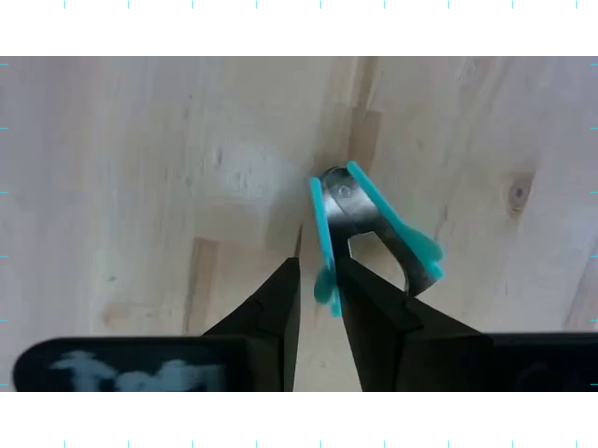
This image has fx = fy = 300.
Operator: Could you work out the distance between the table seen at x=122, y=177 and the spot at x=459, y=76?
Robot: 0.14 metres
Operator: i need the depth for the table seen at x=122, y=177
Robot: 0.13 metres
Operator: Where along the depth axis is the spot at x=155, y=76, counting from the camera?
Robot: 0.12 metres
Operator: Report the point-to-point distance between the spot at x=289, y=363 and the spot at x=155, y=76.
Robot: 0.12 metres
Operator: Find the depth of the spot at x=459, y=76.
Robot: 0.12 metres
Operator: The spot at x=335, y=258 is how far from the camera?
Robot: 0.12 metres
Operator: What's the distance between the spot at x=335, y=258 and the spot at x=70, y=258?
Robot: 0.12 metres
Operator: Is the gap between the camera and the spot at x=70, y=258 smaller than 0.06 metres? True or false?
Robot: false
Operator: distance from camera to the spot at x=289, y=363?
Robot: 0.07 metres
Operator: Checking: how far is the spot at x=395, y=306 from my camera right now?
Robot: 0.07 metres
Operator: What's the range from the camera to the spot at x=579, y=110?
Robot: 0.12 metres
